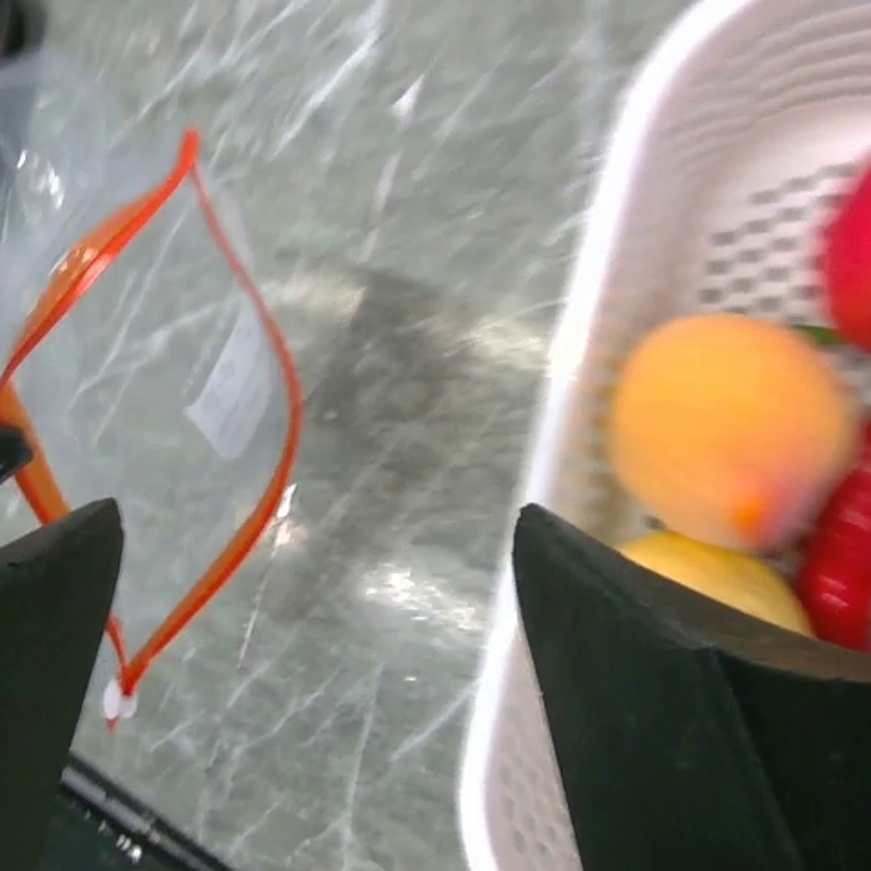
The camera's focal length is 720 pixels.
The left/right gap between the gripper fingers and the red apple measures 167 millimetres to the right.
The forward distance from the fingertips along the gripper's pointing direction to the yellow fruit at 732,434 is 58 millimetres.
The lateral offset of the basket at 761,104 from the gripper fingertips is 164 millimetres to the right.
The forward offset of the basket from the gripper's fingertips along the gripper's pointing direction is 185 millimetres.
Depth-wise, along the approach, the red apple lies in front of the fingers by 100 millimetres.
